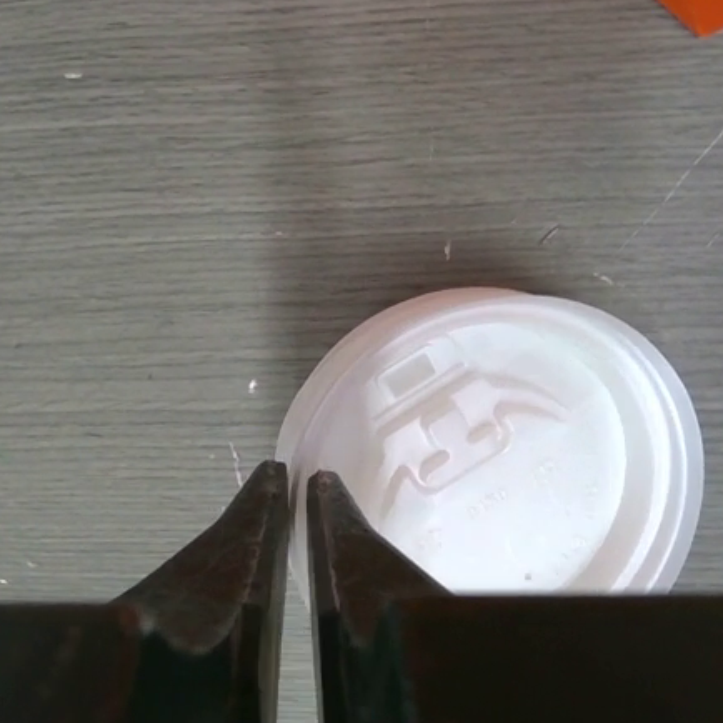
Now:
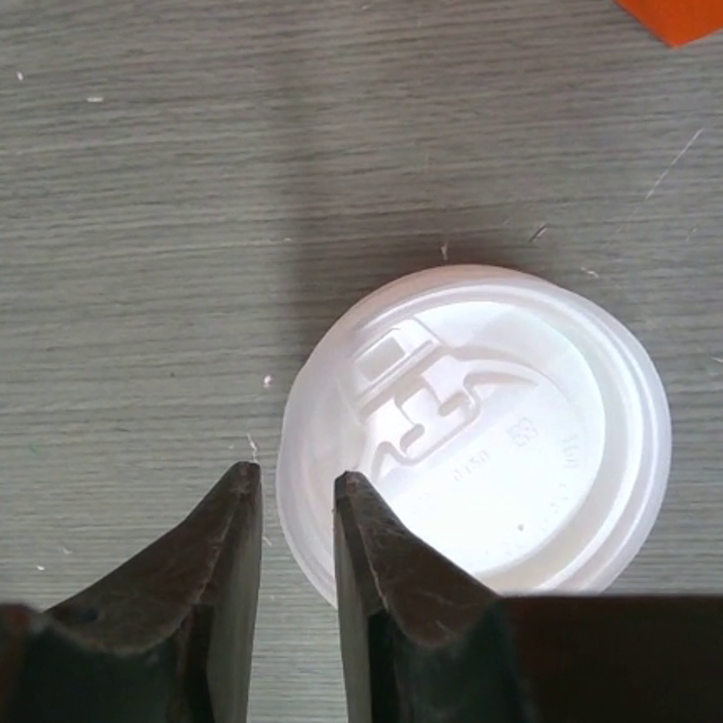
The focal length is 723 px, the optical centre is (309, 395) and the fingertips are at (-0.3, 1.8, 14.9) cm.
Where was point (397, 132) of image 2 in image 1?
[400, 120]
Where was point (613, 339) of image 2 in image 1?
[642, 362]
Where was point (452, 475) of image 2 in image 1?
[468, 511]
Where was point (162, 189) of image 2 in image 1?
[143, 175]
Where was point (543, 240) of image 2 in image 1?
[554, 242]
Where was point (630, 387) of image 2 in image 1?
[658, 417]
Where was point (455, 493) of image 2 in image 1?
[474, 531]
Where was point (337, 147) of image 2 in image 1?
[334, 135]
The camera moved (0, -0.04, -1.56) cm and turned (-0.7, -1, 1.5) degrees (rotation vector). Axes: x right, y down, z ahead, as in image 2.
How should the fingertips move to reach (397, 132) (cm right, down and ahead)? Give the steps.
In image 1: (400, 120)
Lens distortion: small
Corrected for the turn = (400, 120) rotated by (0.7, 1, -1.5) degrees = (406, 107)
Parallax in y = 107 - 132 = -25 px
Pixels from centre = 107 - 395 = -288 px
Depth = (focal length × move down - pixels from centre × move ahead) / parallax = (723 × (-0.04) - (-288) × (-1.56)) / (-25) = (-28.92 - 449.28) / (-25) = -478.2 / (-25) = 19.1 cm
Right of the camera = (x - centre x) × depth / focal length = (397 - 309) × 19.1 / 723 = 2.3 cm
Down from the camera = (y - centre y) × depth / focal length = (132 - 395) × 19.1 / 723 = -6.9 cm
Offset = (right, down, depth) - fingertips = (2.3, -6.9, 19.1) - (-0.3, 1.8, 14.9) = (2.6, -8.7, 4.2) cm
Would closing now pinch that exact spot? no
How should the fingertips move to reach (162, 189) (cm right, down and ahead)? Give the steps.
In image 1: (143, 175)
Lens distortion: small
Corrected for the turn = (143, 175) rotated by (0.7, 1, -1.5) degrees = (150, 170)
Parallax in y = 170 - 189 = -19 px
Pixels from centre = 170 - 395 = -225 px
Depth = (focal length × move down - pixels from centre × move ahead) / parallax = (723 × (-0.04) - (-225) × (-1.56)) / (-19) = (-28.92 - 351) / (-19) = -379.92 / (-19) = 20.0 cm
Right of the camera = (x - centre x) × depth / focal length = (162 - 309) × 20.0 / 723 = -4.1 cm
Down from the camera = (y - centre y) × depth / focal length = (189 - 395) × 20.0 / 723 = -5.7 cm
Offset = (right, down, depth) - fingertips = (-4.1, -5.7, 20.0) - (-0.3, 1.8, 14.9) = (-3.8, -7.5, 5.1) cm
Would closing now pinch that exact spot? no
